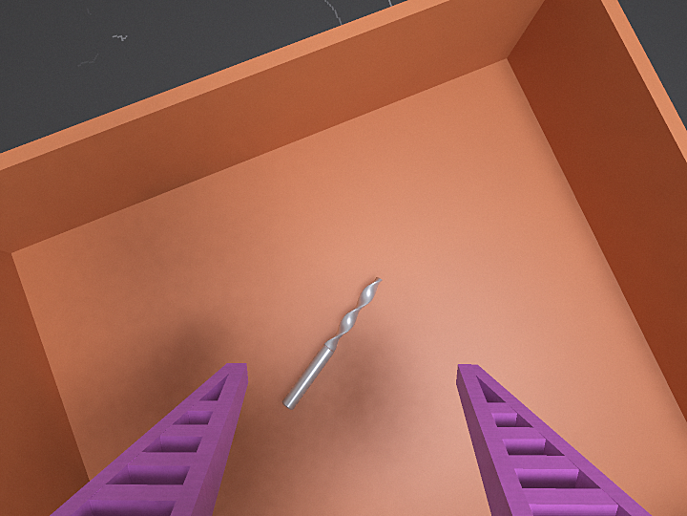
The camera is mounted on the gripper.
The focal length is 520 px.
The camera's distance to the spot at (x=341, y=195) comes out to 0.229 m.
The spot at (x=458, y=102) lies at roughly 0.237 m from the camera.
From the viewpoint of this photo, the spot at (x=644, y=107) is 0.172 m away.
The bin located at (x=329, y=192) lies at roughly 0.229 m from the camera.
The camera is separated from the spot at (x=528, y=290) by 0.225 m.
